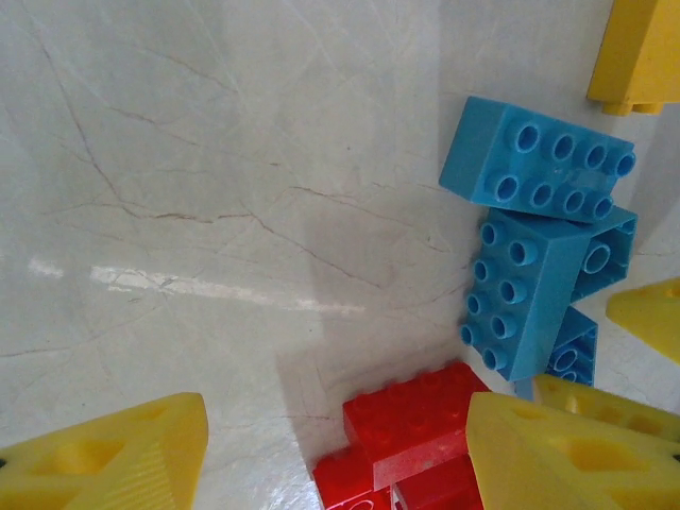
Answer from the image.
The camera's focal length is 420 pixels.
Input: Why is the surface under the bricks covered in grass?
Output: It isn't; the bricks are on a smooth, pale surface with marble-like veins.
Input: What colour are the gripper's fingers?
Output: The gripper's fingers are yellow.
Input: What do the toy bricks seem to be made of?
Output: They seem to be made of plastic.
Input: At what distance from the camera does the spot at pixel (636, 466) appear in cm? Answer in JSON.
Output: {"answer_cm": 6.2}
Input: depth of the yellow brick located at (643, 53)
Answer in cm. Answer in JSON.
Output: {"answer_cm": 13.6}
